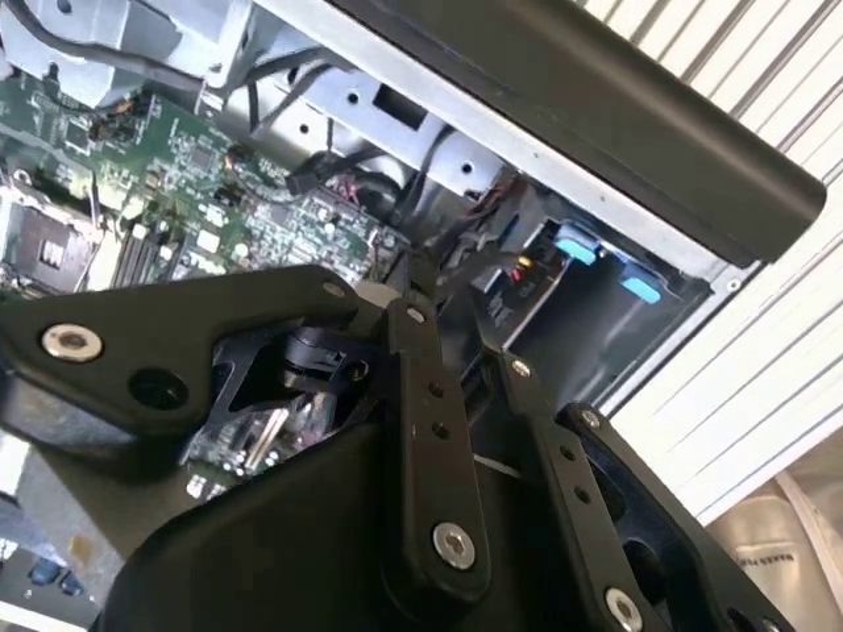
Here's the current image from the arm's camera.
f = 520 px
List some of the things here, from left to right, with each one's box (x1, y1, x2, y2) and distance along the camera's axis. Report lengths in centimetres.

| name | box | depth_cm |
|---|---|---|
| green circuit board | [0, 75, 404, 283] | 33.5 |
| black cable | [3, 0, 203, 92] | 19.8 |
| black cable | [42, 79, 128, 116] | 31.4 |
| black cable | [242, 47, 329, 86] | 21.4 |
| black cable | [285, 146, 386, 196] | 30.9 |
| black cable | [349, 170, 400, 225] | 33.6 |
| beige fabric bag | [710, 433, 843, 632] | 57.8 |

